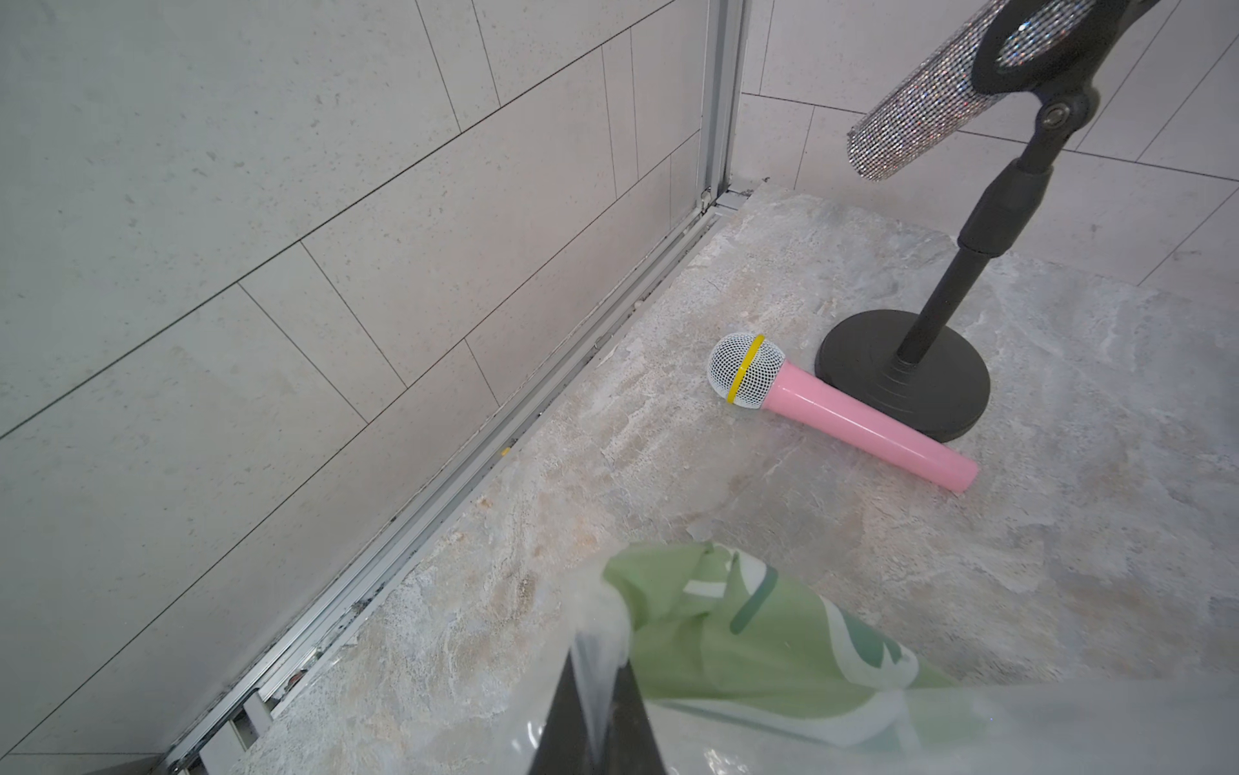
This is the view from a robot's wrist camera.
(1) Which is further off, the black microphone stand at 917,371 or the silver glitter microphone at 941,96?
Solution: The black microphone stand
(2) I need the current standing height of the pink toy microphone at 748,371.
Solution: 1.8 inches
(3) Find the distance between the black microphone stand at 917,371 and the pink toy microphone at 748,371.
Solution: 4.9 inches
